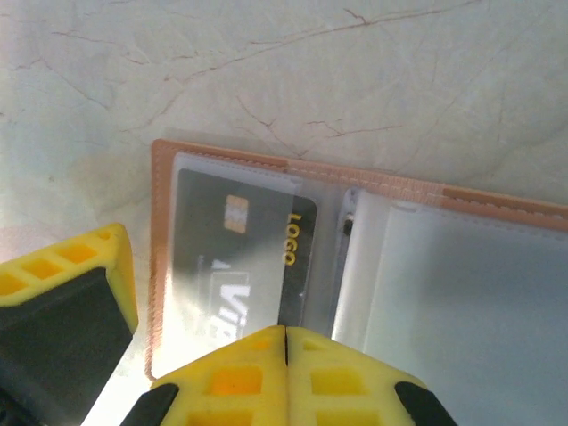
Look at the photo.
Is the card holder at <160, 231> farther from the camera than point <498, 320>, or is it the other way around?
card holder at <160, 231>

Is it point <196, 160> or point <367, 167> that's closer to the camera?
point <367, 167>

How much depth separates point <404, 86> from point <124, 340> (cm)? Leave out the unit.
3.4

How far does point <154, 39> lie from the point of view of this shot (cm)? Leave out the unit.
13.2

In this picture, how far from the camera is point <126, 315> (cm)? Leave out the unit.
12.1

